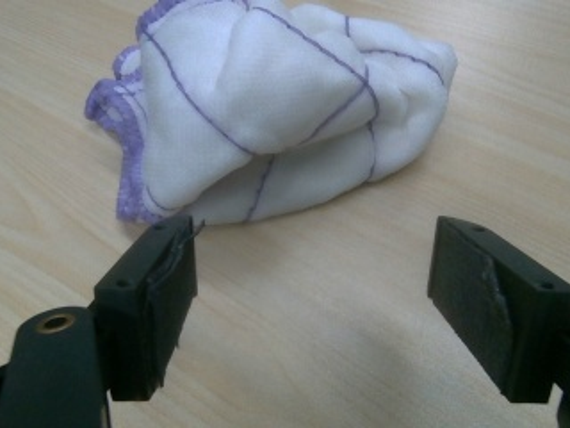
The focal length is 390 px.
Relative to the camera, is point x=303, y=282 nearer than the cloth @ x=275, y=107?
No.
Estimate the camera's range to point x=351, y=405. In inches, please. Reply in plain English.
Somewhere near 4.7 inches.
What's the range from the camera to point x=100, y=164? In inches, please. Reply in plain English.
Around 6.7 inches.
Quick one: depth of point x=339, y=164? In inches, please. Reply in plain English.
I'd say 6.0 inches.
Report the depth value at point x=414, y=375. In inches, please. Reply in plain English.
Looks like 4.9 inches.
